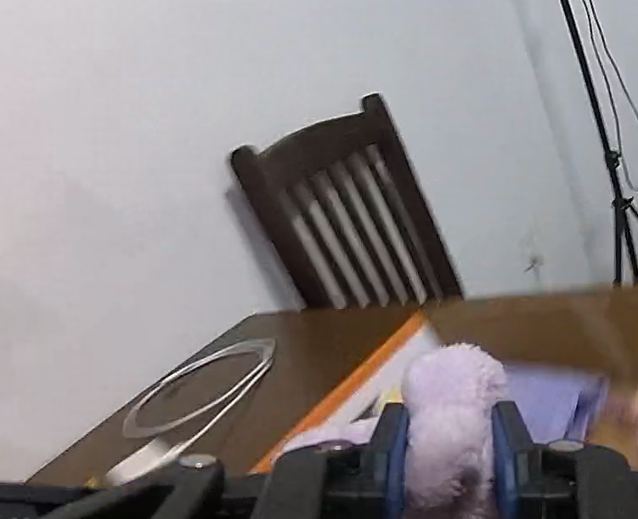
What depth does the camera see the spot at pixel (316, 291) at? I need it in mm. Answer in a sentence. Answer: The camera sees the spot at pixel (316, 291) at a depth of 955 millimeters.
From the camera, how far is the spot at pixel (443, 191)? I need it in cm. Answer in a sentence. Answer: The distance from the camera to the spot at pixel (443, 191) is 138.8 centimeters.
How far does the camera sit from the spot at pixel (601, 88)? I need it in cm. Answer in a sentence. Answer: The camera sees the spot at pixel (601, 88) at a depth of 164.7 centimeters.
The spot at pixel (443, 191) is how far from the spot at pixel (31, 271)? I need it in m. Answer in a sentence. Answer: The actual distance between the spot at pixel (31, 271) and the spot at pixel (443, 191) is close to 0.932 meters.
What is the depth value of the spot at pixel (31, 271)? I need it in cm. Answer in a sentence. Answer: Relative to the camera, the spot at pixel (31, 271) sits at a depth of 73.2 centimeters.
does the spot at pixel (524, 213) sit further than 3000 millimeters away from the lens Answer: No.
